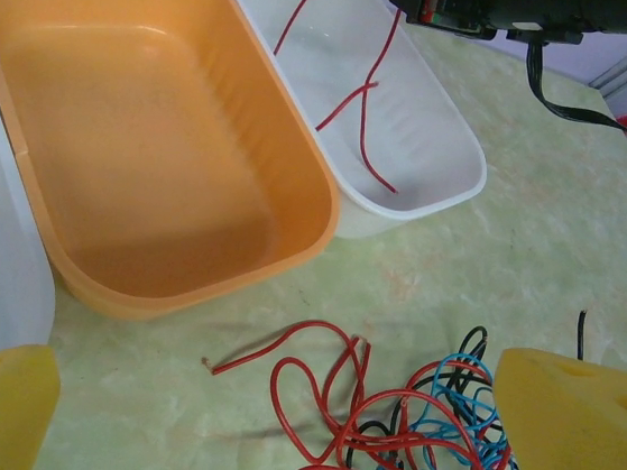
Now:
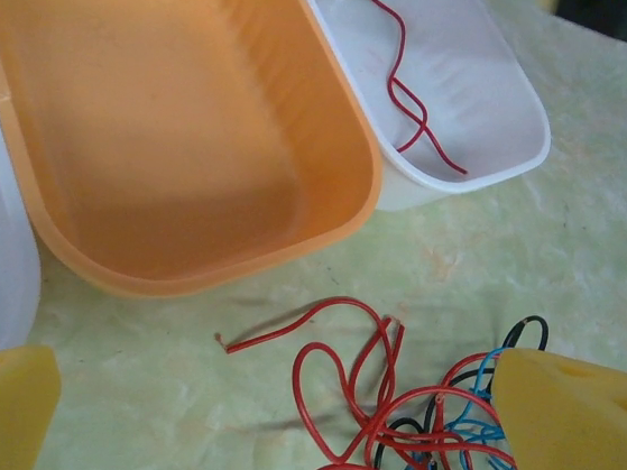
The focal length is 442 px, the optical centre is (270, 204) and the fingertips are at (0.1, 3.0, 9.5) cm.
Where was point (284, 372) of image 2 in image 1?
[263, 384]
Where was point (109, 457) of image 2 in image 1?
[108, 462]
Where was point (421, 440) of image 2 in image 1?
[388, 441]
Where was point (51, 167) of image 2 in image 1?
[55, 210]
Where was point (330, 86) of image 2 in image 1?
[293, 134]
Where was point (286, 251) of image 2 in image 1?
[260, 272]
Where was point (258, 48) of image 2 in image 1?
[232, 102]
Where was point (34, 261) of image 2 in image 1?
[49, 287]
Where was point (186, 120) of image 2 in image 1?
[171, 166]
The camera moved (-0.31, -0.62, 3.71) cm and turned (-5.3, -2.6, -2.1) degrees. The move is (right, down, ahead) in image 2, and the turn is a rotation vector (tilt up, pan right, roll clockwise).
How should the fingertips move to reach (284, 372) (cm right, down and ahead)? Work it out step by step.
Same point in image 1: (263, 384)
Lens distortion: small
Without the rotation = (263, 384) rotated by (5.3, 2.6, 2.1) degrees = (277, 338)
Disparity in y = 338 - 372 = -34 px
Pixels from centre = 338 - 204 = 134 px
Depth = (focal length * move down - pixels from centre * move ahead) / disparity = (442 * (-0.62) - 134 * 3.71) / (-34) = (-274.04 - 497.14) / (-34) = -771.18 / (-34) = 22.7 cm
Right of the camera = (x - centre x) * depth / focal length = (284 - 270) * 22.7 / 442 = 0.7 cm
Down from the camera = (y - centre y) * depth / focal length = (372 - 204) * 22.7 / 442 = 8.6 cm
Offset = (right, down, depth) - fingertips = (0.7, 8.6, 22.7) - (0.1, 3.0, 9.5) = (0.6, 5.6, 13.2) cm
Is that point where the fingertips would close? no
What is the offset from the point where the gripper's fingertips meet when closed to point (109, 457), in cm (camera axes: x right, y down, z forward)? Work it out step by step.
Same point in image 1: (108, 462)
Lens distortion: small
Without the rotation = (108, 462) rotated by (5.3, 2.6, 2.1) degrees = (129, 401)
Disparity in y = 401 - 457 = -56 px
Pixels from centre = 401 - 204 = 197 px
Depth = (focal length * move down - pixels from centre * move ahead) / disparity = (442 * (-0.62) - 197 * 3.71) / (-56) = (-274.04 - 730.87) / (-56) = -1004.91 / (-56) = 17.9 cm
Right of the camera = (x - centre x) * depth / focal length = (109 - 270) * 17.9 / 442 = -6.5 cm
Down from the camera = (y - centre y) * depth / focal length = (457 - 204) * 17.9 / 442 = 10.2 cm
Offset = (right, down, depth) - fingertips = (-6.5, 10.2, 17.9) - (0.1, 3.0, 9.5) = (-6.6, 7.2, 8.4) cm
Is that point where the fingertips would close? no
